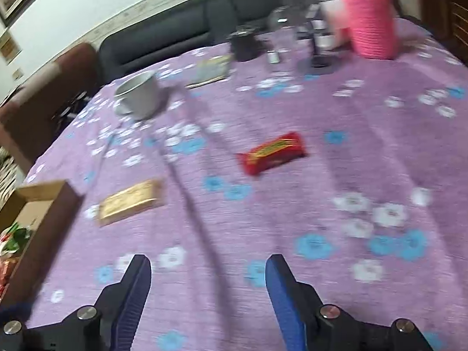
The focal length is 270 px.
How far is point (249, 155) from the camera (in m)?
0.260
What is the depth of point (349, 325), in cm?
7.0
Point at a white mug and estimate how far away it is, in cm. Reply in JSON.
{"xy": [140, 97], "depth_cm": 42.2}
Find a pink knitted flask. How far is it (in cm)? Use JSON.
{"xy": [369, 21], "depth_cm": 27.3}
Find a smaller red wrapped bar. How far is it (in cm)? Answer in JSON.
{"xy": [273, 153], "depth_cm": 24.6}
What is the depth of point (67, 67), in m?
1.455
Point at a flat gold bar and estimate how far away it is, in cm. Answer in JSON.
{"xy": [130, 202], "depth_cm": 29.1}
